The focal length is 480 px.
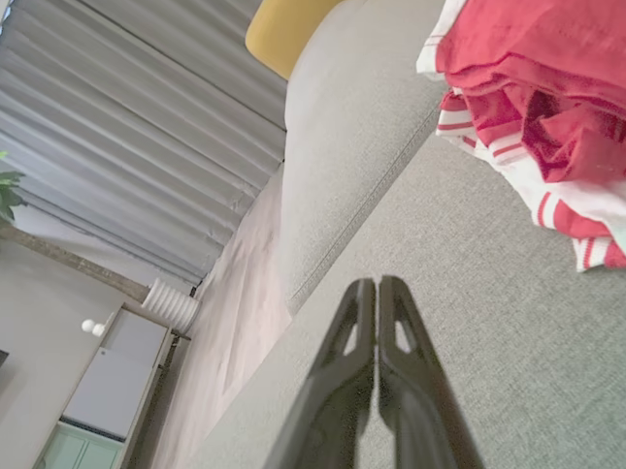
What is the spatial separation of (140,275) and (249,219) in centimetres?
103.2

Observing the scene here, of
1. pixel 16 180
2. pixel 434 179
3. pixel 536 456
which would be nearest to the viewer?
pixel 536 456

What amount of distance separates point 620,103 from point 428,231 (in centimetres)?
16.0

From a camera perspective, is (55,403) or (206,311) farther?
(206,311)

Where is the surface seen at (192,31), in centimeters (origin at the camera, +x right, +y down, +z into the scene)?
(-81.4, -139.3, 345.1)

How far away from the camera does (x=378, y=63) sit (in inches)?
30.08

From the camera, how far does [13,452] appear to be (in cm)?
239.1

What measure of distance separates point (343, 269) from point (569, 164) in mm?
263

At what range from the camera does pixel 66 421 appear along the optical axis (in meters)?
2.308

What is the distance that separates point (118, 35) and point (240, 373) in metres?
2.669

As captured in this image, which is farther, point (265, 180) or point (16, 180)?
point (265, 180)

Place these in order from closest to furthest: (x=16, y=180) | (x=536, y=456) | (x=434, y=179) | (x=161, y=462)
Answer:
(x=536, y=456), (x=434, y=179), (x=161, y=462), (x=16, y=180)

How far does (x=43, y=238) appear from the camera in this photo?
138.01 inches

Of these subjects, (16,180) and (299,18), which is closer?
(299,18)

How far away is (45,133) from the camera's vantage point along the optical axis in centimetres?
373.4

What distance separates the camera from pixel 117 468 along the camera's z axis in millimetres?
2246

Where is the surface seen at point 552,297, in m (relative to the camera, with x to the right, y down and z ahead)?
(0.095, 0.025, 0.180)

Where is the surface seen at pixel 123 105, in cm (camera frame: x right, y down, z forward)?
(-134.5, -92.7, 365.0)

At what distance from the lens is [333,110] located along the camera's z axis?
0.860m

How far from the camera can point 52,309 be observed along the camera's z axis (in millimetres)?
3215

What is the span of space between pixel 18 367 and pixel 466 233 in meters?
3.118

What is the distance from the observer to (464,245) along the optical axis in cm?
24.9

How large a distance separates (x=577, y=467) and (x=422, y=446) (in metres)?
0.113
